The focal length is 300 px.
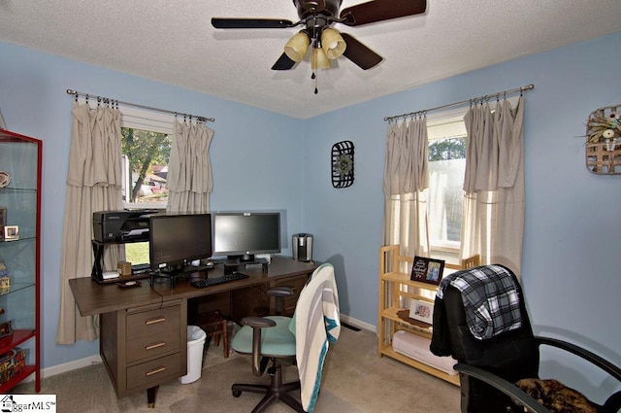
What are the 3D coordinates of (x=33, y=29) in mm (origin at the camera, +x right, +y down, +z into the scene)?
(-1779, -1134, 1947)

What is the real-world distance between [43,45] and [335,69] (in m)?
2.12

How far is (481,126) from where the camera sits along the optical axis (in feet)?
7.68

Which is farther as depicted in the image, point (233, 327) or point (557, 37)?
point (233, 327)

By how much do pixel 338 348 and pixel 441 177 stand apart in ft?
6.06

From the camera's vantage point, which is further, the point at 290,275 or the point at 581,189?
the point at 290,275

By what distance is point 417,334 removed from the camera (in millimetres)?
2658

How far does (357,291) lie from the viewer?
131 inches

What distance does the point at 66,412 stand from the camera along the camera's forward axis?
6.26 ft

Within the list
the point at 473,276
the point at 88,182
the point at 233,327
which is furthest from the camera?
the point at 233,327

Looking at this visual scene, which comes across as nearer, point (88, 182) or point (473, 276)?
point (473, 276)

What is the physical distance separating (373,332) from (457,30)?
8.94 ft

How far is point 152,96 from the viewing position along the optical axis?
275cm

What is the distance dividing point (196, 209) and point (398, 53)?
7.36 feet

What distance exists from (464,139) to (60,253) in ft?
11.1

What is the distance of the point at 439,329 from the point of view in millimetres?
1515

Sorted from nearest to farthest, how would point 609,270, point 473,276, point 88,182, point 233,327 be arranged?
point 473,276
point 609,270
point 88,182
point 233,327

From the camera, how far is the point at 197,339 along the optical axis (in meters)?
2.25

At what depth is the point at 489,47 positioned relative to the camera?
6.83 feet

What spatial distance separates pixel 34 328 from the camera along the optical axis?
2.11 m

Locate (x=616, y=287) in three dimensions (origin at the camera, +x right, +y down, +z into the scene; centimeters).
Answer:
(188, 49, 186)

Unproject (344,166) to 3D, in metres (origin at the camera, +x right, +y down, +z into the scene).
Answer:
(0.39, -0.45, 3.44)

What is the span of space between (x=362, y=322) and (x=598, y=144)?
2483mm
